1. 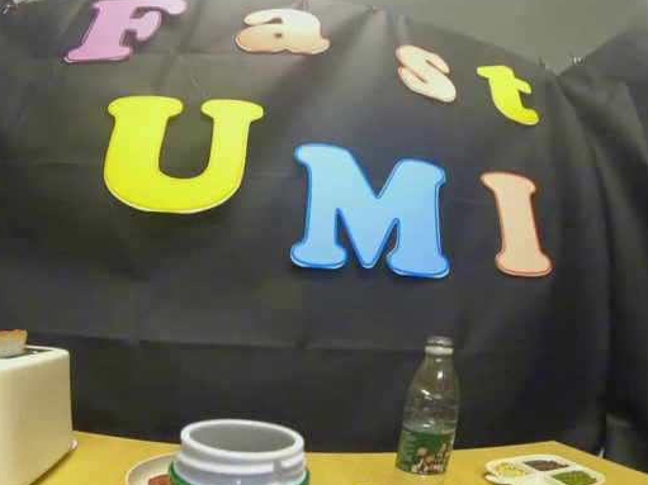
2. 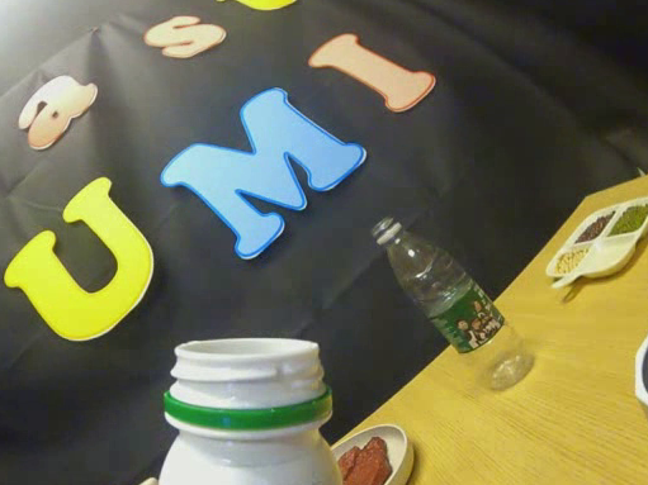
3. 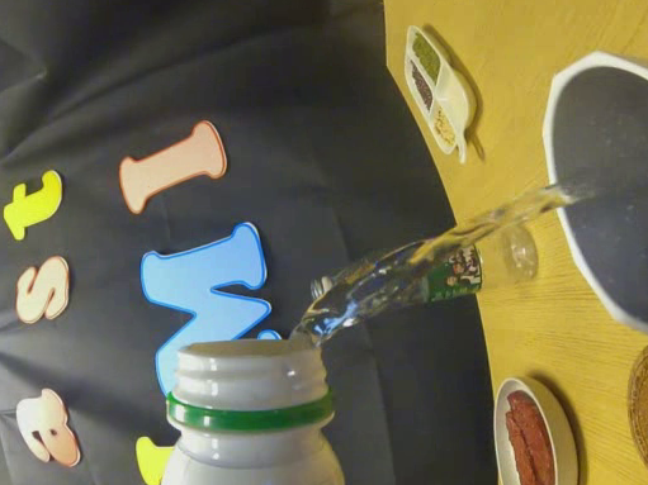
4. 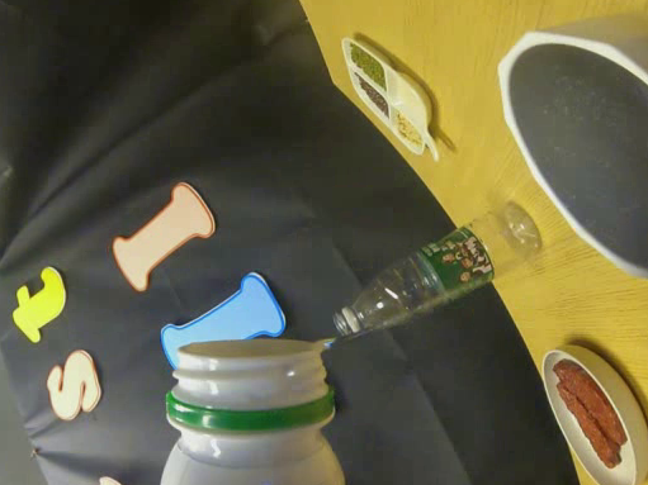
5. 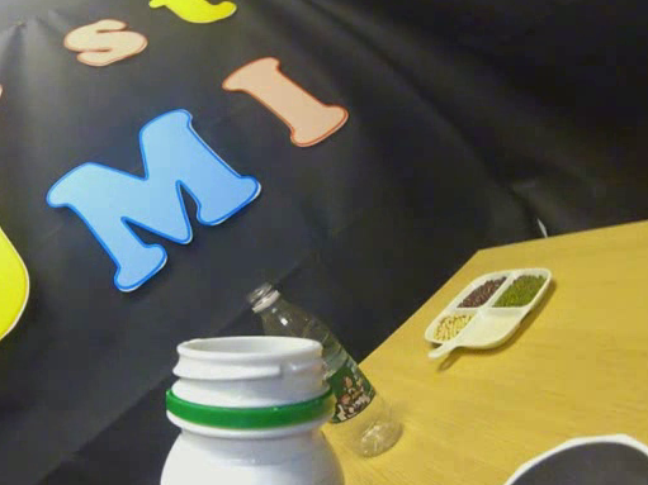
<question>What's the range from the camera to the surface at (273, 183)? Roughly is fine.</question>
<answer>Approx. 0.80 meters.</answer>
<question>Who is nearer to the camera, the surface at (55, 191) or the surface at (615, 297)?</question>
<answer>The surface at (615, 297).</answer>
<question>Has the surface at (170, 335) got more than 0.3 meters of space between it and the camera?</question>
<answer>Yes.</answer>
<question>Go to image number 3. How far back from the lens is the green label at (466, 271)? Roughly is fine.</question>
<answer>Approx. 0.33 meters.</answer>
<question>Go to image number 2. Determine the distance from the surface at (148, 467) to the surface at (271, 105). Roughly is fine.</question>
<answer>Approx. 0.86 meters.</answer>
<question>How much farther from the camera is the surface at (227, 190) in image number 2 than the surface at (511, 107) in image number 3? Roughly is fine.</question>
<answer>0.46 meters.</answer>
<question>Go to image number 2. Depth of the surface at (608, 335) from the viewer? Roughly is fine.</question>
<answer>Approx. 0.30 meters.</answer>
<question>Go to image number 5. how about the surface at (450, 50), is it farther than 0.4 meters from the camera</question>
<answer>Yes.</answer>
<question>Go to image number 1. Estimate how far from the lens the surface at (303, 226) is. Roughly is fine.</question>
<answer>Approx. 0.78 meters.</answer>
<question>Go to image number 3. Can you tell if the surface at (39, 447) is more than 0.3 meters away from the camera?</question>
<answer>Yes.</answer>
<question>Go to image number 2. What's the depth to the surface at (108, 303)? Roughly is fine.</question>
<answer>Approx. 0.69 meters.</answer>
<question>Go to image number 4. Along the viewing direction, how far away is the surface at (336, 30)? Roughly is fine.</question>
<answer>Approx. 0.48 meters.</answer>
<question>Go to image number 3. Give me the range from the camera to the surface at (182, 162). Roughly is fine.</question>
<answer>Approx. 0.89 meters.</answer>
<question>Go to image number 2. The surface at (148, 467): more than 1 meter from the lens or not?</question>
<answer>No.</answer>
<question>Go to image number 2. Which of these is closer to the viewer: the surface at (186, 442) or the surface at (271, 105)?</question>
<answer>The surface at (186, 442).</answer>
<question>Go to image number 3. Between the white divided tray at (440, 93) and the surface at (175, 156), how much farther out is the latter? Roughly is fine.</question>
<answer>Approx. 0.46 meters.</answer>
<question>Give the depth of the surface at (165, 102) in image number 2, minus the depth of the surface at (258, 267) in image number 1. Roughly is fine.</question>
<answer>0.11 meters.</answer>
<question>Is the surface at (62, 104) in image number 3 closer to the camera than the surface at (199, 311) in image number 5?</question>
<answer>No.</answer>
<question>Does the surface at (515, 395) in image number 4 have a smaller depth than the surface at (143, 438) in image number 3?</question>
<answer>Yes.</answer>
